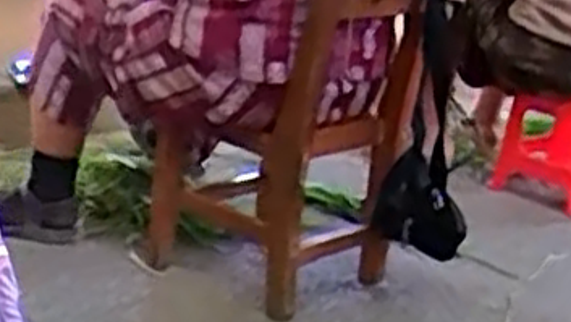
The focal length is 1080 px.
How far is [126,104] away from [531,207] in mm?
1215

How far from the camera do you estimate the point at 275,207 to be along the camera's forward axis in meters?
1.815

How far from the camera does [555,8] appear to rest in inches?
100.61

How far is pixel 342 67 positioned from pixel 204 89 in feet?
0.710

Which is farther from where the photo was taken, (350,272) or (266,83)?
(350,272)

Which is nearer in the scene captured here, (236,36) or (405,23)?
(236,36)

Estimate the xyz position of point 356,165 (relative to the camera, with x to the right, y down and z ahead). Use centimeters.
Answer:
(18.7, 1.3, 282.9)

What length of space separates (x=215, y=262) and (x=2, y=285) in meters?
1.746

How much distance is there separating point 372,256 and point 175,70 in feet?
1.707

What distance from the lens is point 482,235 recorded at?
8.078ft

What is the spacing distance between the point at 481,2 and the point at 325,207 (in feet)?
2.418

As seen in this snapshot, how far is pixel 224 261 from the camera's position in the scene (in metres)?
2.013

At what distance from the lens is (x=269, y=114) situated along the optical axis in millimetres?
1697

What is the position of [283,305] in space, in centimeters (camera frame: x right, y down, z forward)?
(-0.3, 23.8, 177.8)

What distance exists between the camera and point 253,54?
1.663 m

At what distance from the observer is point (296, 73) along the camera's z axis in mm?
1690

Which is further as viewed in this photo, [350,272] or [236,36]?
[350,272]

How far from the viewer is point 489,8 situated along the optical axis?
105.10 inches

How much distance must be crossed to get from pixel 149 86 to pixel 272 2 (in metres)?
0.247

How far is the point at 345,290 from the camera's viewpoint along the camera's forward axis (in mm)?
1917

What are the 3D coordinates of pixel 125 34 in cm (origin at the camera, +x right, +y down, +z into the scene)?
(-25.8, -20.3, 179.0)
